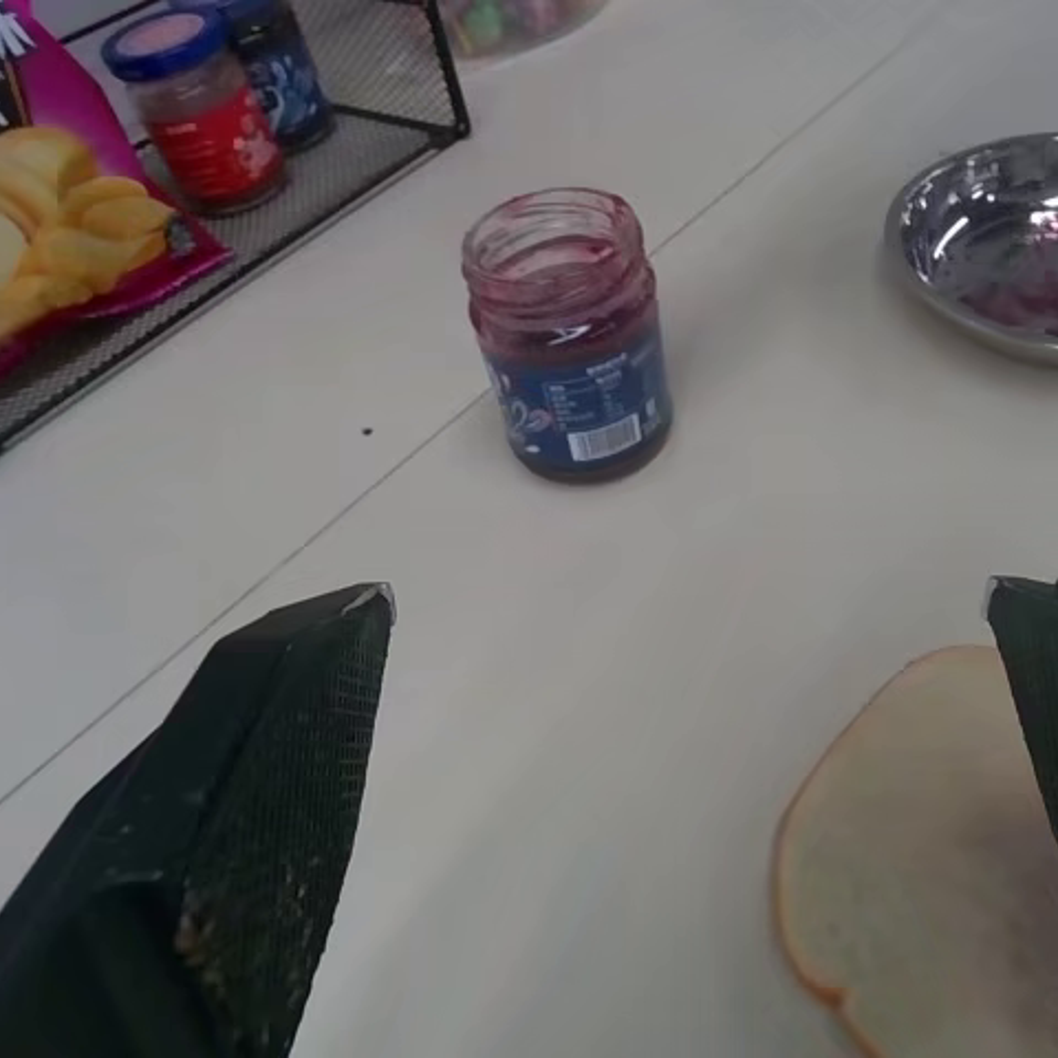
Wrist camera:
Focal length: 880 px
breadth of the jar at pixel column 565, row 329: 5.3 centimeters
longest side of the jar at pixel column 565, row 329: 9.2 centimeters
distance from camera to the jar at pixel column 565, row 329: 24.7 centimeters
